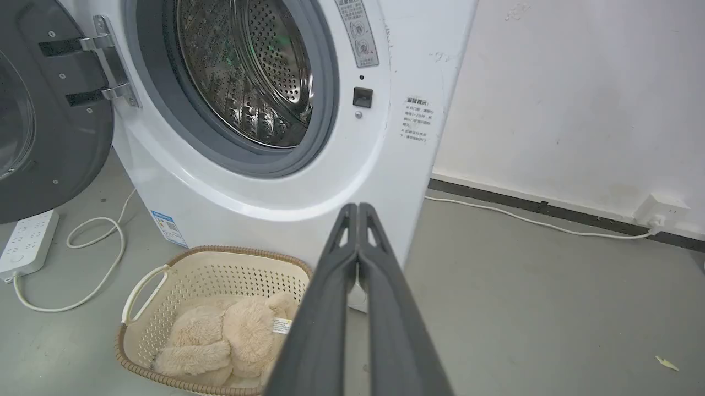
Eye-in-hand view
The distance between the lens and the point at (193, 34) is 47.5 cm.
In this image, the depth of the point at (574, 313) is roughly 62.1 cm.
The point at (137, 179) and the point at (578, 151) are 110.9 cm apart.
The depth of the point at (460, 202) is 91.5 cm.
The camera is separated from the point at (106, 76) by 42.1 cm.
